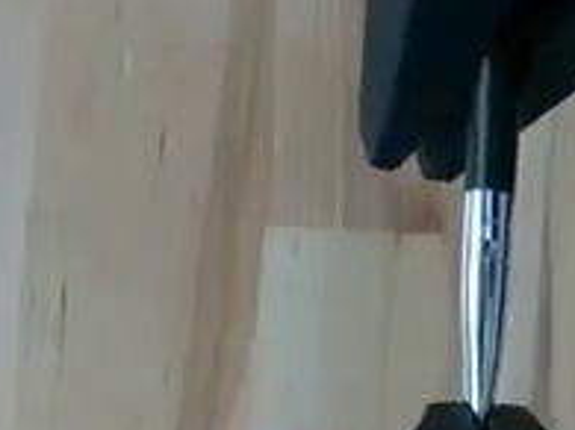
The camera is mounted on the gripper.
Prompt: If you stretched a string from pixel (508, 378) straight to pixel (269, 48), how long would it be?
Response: Estimated: 78 mm.

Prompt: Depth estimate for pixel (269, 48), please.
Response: Close to 187 mm.

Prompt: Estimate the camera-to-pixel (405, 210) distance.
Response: About 182 mm.

